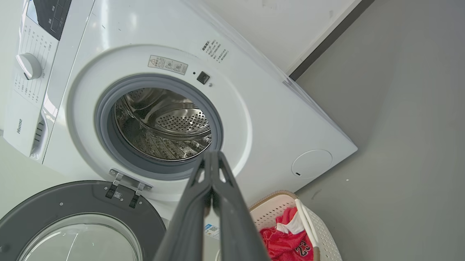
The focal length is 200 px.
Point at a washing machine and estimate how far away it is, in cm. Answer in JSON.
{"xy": [145, 55], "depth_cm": 42.5}
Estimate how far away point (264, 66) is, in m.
0.418
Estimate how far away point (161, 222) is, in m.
0.647
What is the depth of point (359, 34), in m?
0.805
